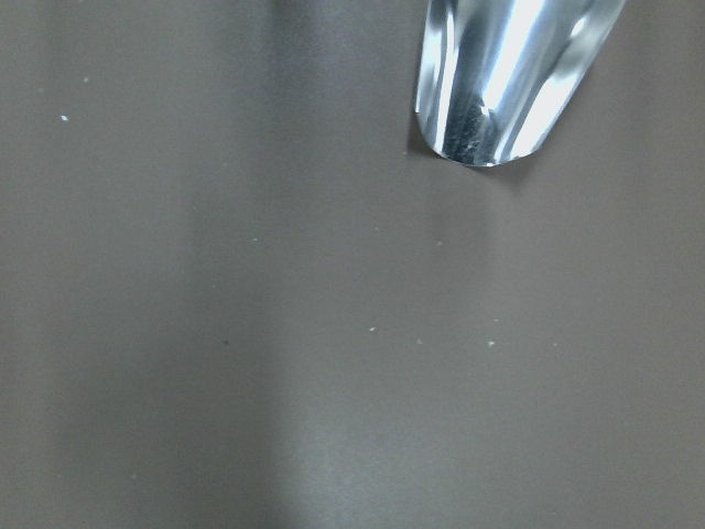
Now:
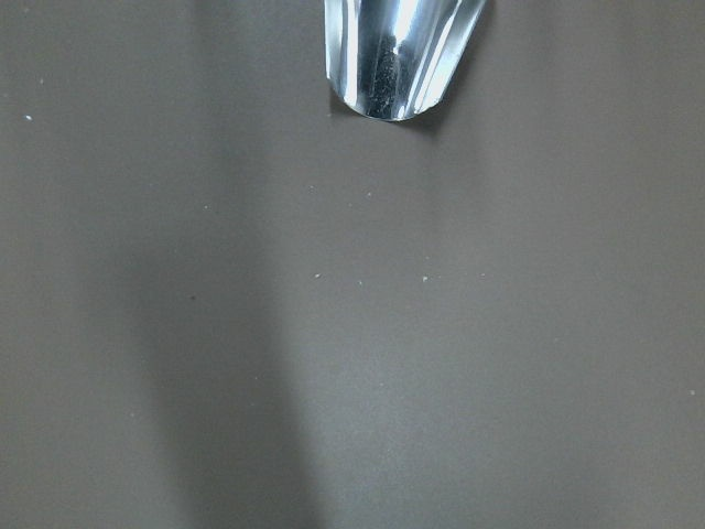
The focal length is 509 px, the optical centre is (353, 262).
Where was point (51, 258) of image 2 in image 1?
[67, 279]
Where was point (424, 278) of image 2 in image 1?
[490, 343]
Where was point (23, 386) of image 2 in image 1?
[12, 426]
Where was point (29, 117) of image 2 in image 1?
[64, 117]
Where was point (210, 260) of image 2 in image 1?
[253, 300]
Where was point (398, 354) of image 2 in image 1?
[454, 426]
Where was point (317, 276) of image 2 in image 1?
[372, 329]
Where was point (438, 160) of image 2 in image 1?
[519, 214]
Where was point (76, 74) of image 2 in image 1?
[126, 76]
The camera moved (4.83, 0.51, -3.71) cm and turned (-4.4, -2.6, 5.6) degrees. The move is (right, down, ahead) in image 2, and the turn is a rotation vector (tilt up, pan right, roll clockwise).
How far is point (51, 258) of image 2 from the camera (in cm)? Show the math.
Same point in image 1: (67, 279)
Lens distortion: small
Corrected for the turn = (67, 279) rotated by (4.4, 2.6, -5.6) degrees = (98, 266)
Parallax in x = 98 - 51 = 47 px
Pixels from centre = 98 - 353 = -255 px
Depth = (focal length * move right - pixels from centre * move ahead) / parallax = (509 * 4.83 - (-255) * (-3.71)) / 47 = (2458.47 - 946.05) / 47 = 1512.42 / 47 = 32.2 cm
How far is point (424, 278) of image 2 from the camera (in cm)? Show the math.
Same point in image 1: (490, 343)
Lens distortion: small
Corrected for the turn = (490, 343) rotated by (4.4, 2.6, -5.6) degrees = (519, 289)
Parallax in x = 519 - 424 = 95 px
Pixels from centre = 519 - 353 = 166 px
Depth = (focal length * move right - pixels from centre * move ahead) / parallax = (509 * 4.83 - 166 * (-3.71)) / 95 = (2458.47 - (-615.86)) / 95 = 3074.33 / 95 = 32.4 cm
